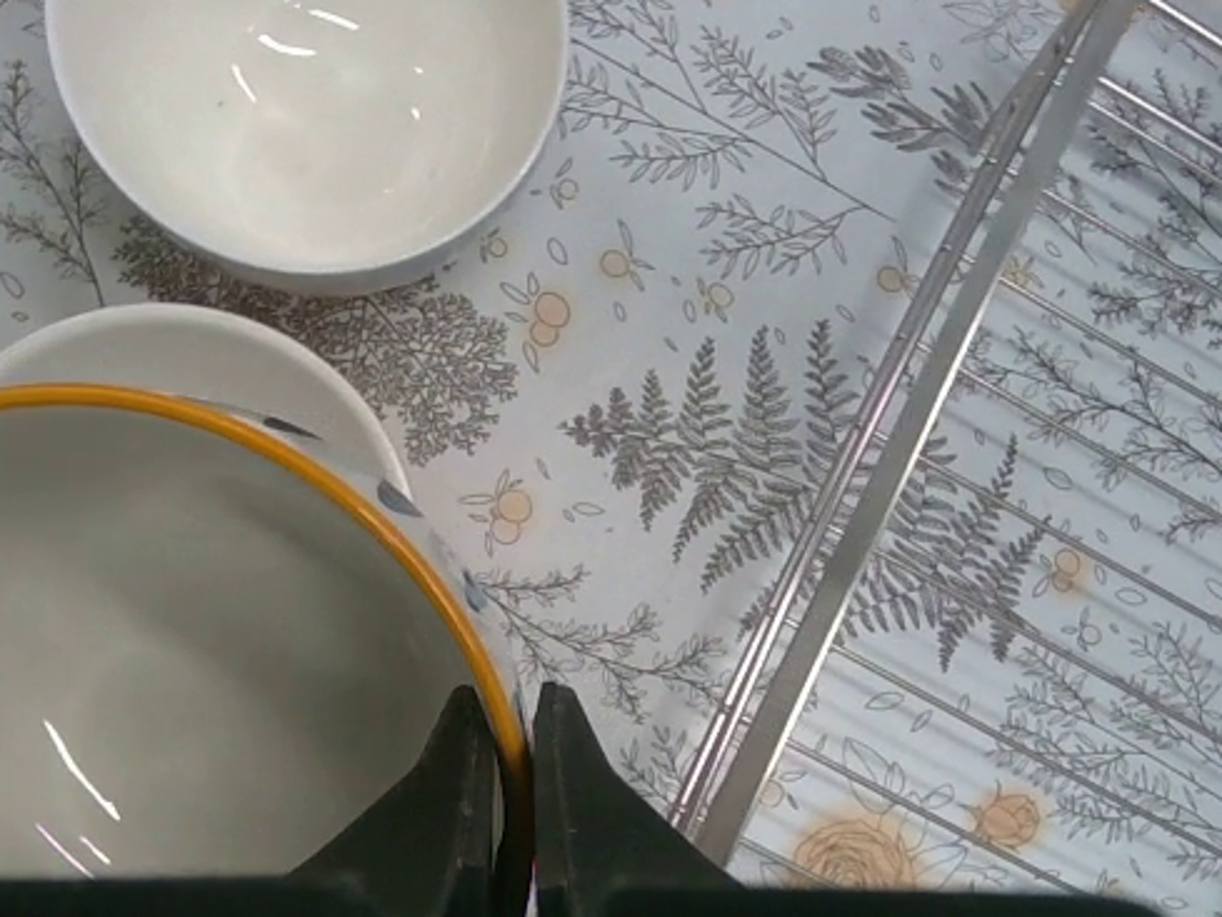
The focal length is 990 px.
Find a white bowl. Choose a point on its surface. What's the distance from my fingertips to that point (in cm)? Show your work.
Where the fingertips would meet: at (519, 709), depth ≈ 14.9 cm
White bowl: at (323, 128), depth ≈ 27.2 cm
Forward = object depth - fingertip depth = 27.2 - 14.9 = 12.3 cm
Right of the fingertips ≈ -5.6 cm
Down from the fingertips ≈ -14.6 cm
Distance = √(forward² + right² + down²) = √(12.3² + (-5.6)² + (-14.6)²) = 19.9 cm
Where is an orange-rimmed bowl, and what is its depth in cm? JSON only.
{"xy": [68, 628], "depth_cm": 16.0}
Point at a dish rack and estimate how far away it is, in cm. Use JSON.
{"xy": [1090, 398], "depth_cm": 31.2}
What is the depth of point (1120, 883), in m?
0.308
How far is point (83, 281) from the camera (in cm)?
27.5
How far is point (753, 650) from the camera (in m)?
0.295
